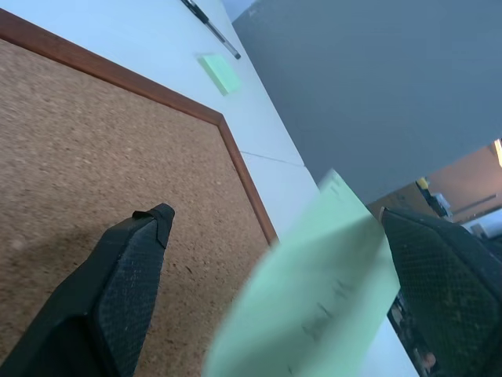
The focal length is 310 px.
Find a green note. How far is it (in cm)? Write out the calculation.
Position in the image: (215, 64)
Endpoints: (208, 55), (234, 90)
Apparent size = sqrt((234 - 208)**2 + (90 - 55)**2) = 44 px
Real size ~ 5.4 cm
Distance = focal length * real size / apparent size = 310 * 5.4 / 44 = 38.0 cm
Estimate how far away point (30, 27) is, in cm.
14.8
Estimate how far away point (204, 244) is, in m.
0.181
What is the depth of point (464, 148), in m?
0.804
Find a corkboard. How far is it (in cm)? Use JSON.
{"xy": [92, 152], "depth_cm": 14.5}
